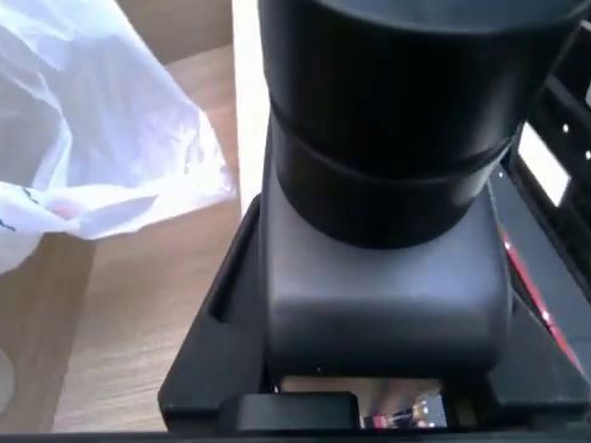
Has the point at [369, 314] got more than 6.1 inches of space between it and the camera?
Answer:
No.
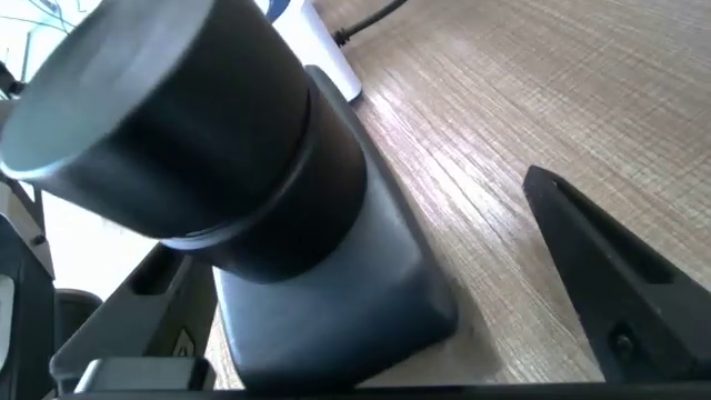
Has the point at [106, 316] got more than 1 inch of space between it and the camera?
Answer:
Yes.
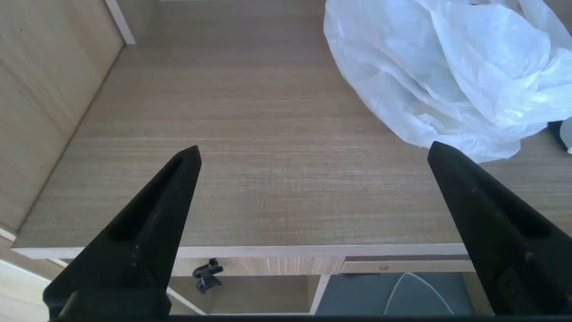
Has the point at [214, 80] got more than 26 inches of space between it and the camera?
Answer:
No.
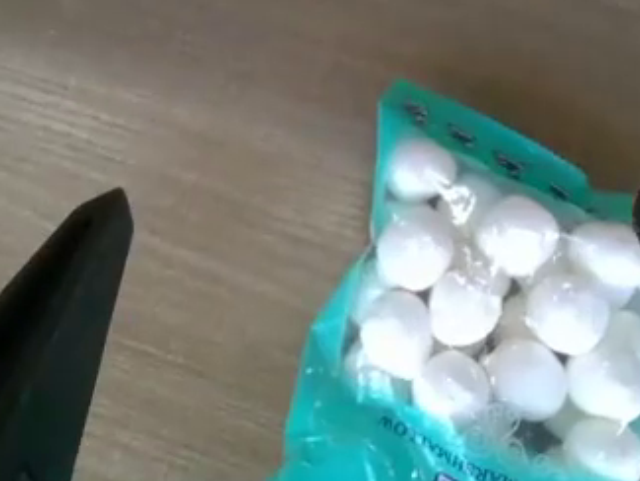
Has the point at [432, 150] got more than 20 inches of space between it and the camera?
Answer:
No.
